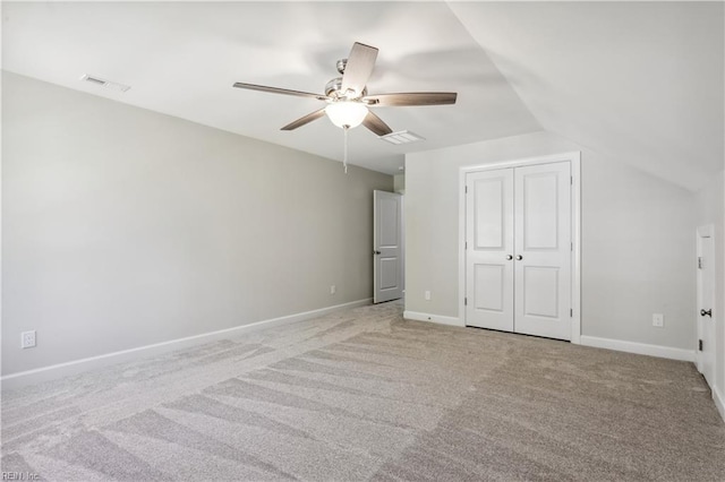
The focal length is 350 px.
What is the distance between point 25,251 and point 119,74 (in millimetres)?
1558

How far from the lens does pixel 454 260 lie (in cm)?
476

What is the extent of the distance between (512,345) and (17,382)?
438 cm

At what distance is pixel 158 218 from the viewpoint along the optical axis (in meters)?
3.54

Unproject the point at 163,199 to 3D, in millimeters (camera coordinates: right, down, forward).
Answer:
(-2011, -418, 3582)

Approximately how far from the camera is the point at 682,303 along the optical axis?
11.0 ft

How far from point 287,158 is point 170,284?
2182 mm

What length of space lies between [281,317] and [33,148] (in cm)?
304

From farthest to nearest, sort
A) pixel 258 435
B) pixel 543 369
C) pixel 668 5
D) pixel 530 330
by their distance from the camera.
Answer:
1. pixel 530 330
2. pixel 543 369
3. pixel 258 435
4. pixel 668 5

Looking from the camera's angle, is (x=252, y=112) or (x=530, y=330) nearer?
(x=252, y=112)

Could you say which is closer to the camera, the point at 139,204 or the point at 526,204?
the point at 139,204

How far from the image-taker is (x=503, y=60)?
2.24m

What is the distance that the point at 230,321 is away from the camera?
4.18 metres

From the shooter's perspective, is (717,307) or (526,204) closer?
(717,307)

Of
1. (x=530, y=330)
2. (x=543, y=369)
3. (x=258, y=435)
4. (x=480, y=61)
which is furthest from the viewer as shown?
(x=530, y=330)

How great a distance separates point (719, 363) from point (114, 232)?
4834 millimetres

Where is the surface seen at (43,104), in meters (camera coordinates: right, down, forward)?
(-2.55, -1.09, 2.83)

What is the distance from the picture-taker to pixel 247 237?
4363 mm

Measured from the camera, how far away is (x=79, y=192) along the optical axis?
3023mm

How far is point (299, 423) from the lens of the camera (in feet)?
7.11

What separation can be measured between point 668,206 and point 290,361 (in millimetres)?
3913

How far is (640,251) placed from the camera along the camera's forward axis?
355 cm

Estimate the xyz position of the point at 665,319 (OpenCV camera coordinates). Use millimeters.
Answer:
(2929, 761, 3424)
